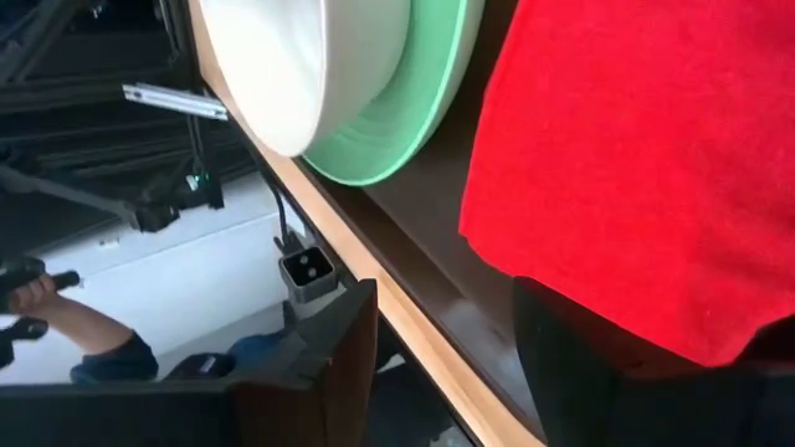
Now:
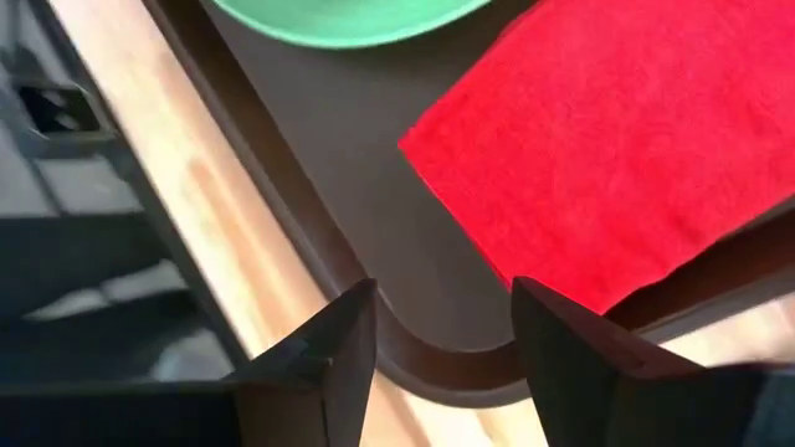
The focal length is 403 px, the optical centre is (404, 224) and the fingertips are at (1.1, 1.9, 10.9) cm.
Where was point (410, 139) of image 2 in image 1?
[464, 229]
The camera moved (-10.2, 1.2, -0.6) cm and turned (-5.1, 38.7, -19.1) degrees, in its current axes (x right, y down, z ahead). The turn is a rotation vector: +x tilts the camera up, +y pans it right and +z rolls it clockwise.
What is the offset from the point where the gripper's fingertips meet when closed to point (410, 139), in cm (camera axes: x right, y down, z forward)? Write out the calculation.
Same point in image 1: (464, 229)
Lens distortion: small
Without the rotation = (464, 229) rotated by (5.1, -38.7, 19.1) degrees = (176, 161)
Shift in x = 176 - 410 = -234 px
Pixels from centre = 176 - 404 = -228 px
Depth = (focal length * move right - pixels from centre * move ahead) / shift = (403 * (-10.2) - (-228) * (-0.6)) / (-234) = (-4110.6 - 136.8) / (-234) = -4247.4 / (-234) = 18.2 cm
Right of the camera = (x - centre x) * depth / focal length = (410 - 404) * 18.2 / 403 = 0.3 cm
Down from the camera = (y - centre y) * depth / focal length = (139 - 224) * 18.2 / 403 = -3.8 cm
From the fingertips = (right, down, depth) - fingertips = (0.3, -3.8, 18.2) - (1.1, 1.9, 10.9) = (-0.8, -5.7, 7.3) cm
Would closing now pinch that exact spot? no
